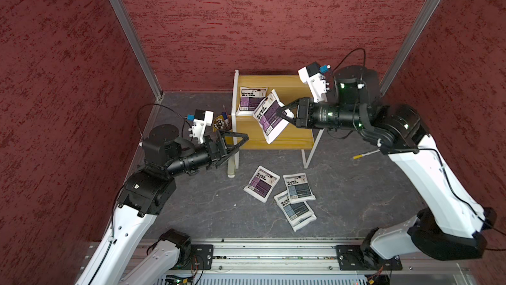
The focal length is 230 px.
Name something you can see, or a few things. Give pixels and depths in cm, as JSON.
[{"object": "beige eraser case", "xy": [231, 163], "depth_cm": 92.8}]
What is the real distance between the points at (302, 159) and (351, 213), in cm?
26.7
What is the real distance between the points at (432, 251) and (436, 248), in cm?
2.2
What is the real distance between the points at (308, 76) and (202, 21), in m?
0.640
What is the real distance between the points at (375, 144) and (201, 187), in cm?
70.8
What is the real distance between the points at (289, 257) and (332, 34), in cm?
87.8
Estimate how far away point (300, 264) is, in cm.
74.3
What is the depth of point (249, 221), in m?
0.834
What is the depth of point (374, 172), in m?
0.958
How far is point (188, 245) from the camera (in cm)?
67.1
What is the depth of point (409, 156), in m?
0.385
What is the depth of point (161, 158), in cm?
45.6
